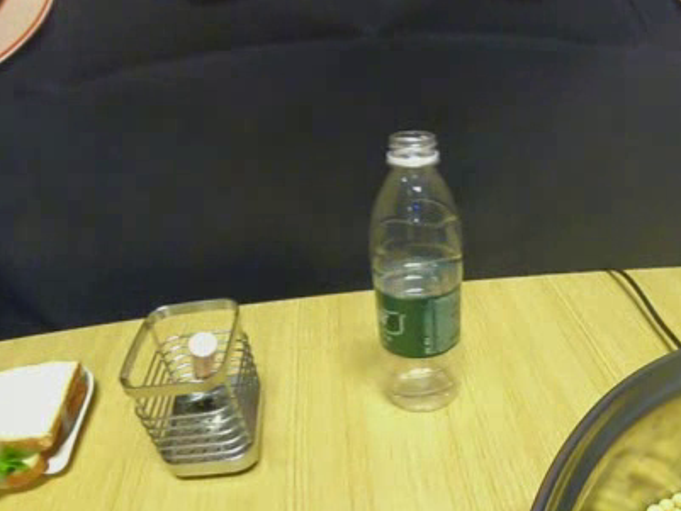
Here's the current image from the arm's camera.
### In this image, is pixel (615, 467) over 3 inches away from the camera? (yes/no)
Yes

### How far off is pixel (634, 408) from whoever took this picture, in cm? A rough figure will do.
The camera is 14 centimetres from pixel (634, 408).

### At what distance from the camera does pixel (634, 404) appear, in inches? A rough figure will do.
The camera is 6 inches from pixel (634, 404).

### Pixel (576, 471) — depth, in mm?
Pixel (576, 471) sits about 125 millimetres away.

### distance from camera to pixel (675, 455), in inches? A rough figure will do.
Roughly 6 inches.

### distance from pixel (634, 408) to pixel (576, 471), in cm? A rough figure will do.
Around 4 centimetres.

